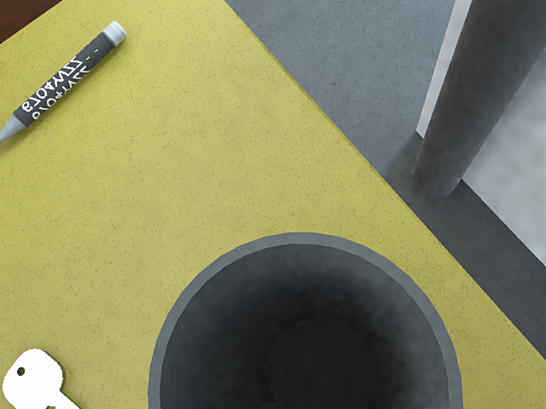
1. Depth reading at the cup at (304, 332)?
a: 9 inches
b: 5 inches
a
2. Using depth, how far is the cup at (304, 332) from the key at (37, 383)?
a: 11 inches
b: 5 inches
b
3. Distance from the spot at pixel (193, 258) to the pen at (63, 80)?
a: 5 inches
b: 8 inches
a
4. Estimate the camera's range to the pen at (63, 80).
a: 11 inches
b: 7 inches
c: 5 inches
a
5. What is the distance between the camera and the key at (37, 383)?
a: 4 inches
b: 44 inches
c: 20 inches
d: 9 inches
d
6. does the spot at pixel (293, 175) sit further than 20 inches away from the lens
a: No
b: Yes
a
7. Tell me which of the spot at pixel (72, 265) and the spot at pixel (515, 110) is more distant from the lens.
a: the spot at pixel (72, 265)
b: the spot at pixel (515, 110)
b
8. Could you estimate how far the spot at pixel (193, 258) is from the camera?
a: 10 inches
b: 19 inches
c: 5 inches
a
